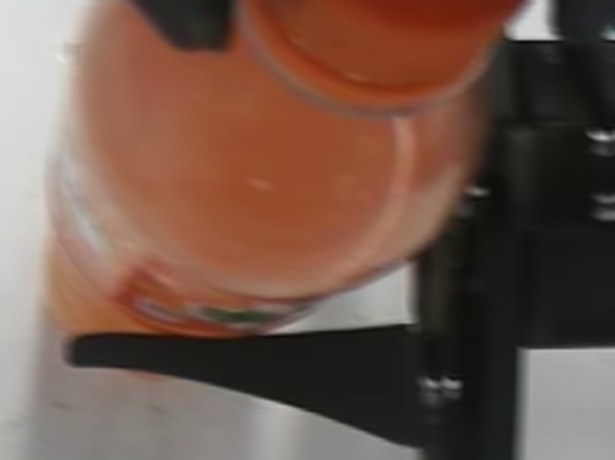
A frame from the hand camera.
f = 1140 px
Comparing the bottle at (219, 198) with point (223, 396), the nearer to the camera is the bottle at (219, 198).
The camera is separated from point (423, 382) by 9 in.
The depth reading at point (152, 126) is 6 in.
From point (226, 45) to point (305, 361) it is 5 in.
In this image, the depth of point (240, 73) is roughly 5 in.
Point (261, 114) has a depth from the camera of 5 in.
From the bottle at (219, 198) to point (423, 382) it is 4 in.
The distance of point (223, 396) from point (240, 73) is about 9 in.
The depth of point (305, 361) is 9 in.
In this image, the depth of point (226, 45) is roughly 5 in.
